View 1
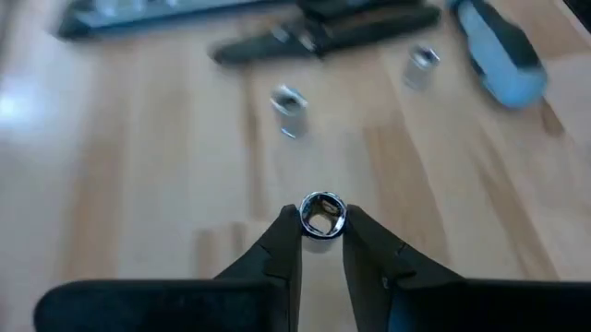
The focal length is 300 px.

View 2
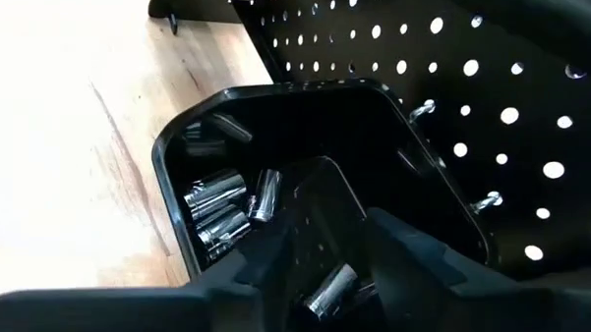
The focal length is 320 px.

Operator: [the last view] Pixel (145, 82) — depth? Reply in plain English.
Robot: Pixel (145, 82) is at a depth of 22.6 cm.
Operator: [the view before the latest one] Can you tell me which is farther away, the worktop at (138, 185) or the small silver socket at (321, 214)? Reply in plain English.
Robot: Looking at the worktop at (138, 185) and the small silver socket at (321, 214), the one further back is the worktop.
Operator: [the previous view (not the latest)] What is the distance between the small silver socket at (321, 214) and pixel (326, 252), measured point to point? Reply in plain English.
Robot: In the real scene, the small silver socket at (321, 214) and pixel (326, 252) are separated by 6.4 cm, point to point.
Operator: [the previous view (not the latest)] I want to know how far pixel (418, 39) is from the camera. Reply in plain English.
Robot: The estimated depth of pixel (418, 39) from the camera is 21.3 cm.
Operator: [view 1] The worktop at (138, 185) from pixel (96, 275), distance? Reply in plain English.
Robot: Straight-line distance, the worktop at (138, 185) to pixel (96, 275): 5.4 cm.
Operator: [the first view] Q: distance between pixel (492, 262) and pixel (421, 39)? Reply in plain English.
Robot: Measured in 3D, the distance from pixel (492, 262) to pixel (421, 39) is 15.3 cm.
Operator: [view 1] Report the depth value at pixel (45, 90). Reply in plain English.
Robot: The range from the camera to pixel (45, 90) is 22.3 cm.
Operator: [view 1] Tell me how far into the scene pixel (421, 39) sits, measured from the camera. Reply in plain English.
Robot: Pixel (421, 39) sits 21.2 cm from the camera.
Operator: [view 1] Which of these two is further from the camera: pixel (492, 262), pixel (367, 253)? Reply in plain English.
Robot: Checking pixel (492, 262) against pixel (367, 253), the farther from the camera turns out to be pixel (492, 262).
